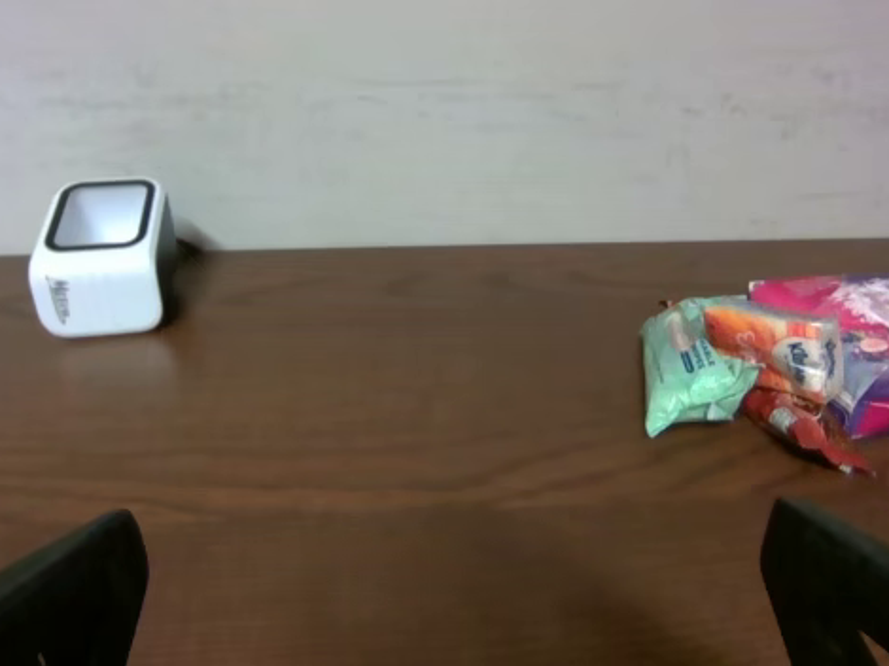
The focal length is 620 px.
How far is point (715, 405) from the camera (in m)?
0.37
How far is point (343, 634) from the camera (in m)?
0.26
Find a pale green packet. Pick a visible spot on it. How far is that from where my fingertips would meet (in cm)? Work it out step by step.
Where the fingertips would meet: at (441, 563), depth ≈ 9.5 cm
Pale green packet: at (698, 379), depth ≈ 37.0 cm
Forward = object depth - fingertip depth = 37.0 - 9.5 = 27.5 cm
Right of the fingertips ≈ 15.5 cm
Down from the fingertips ≈ -1.0 cm
Straight-line distance = √(forward² + right² + down²) = √(27.5² + 15.5² + (-1.0)²) = 31.6 cm
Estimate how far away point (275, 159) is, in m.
0.55
